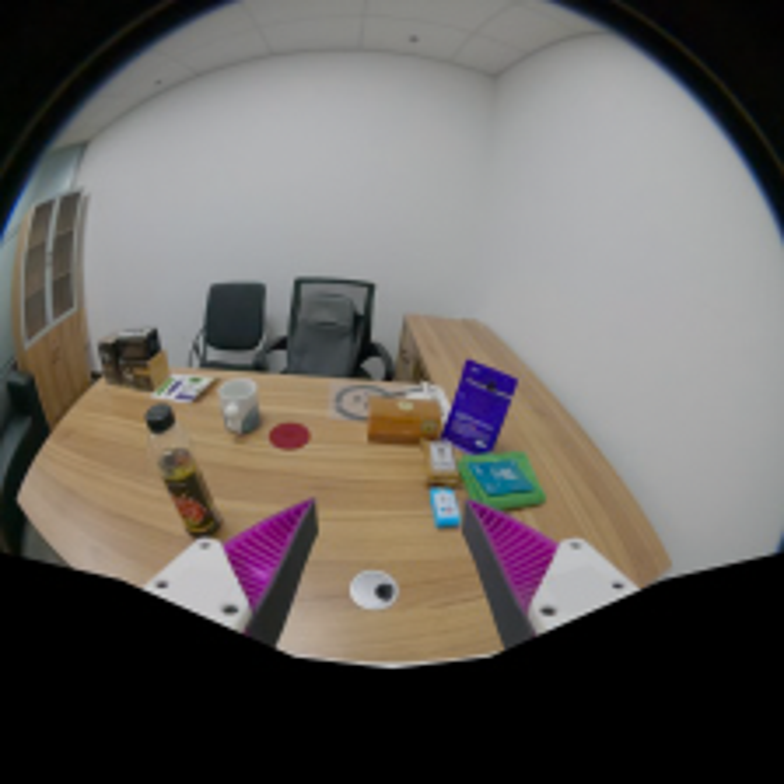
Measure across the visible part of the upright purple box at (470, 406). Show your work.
Real span ≈ 11.6 cm
Opposite edges: (452, 400), (501, 417)
Apparent span = √((501 - 452)² + (417 - 400)²) = 52 px
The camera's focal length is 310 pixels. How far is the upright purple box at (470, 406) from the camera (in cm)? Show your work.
Depth = focal length · real span / apparent span = 310 · 11.6 / 52 = 69.2 cm
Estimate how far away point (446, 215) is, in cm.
165.2
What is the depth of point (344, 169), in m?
1.438
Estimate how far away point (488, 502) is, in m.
0.512
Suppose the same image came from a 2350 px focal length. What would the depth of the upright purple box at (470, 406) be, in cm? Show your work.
Depth = focal length · real span / apparent span = 2350 · 11.6 / 52 = 524.2 cm
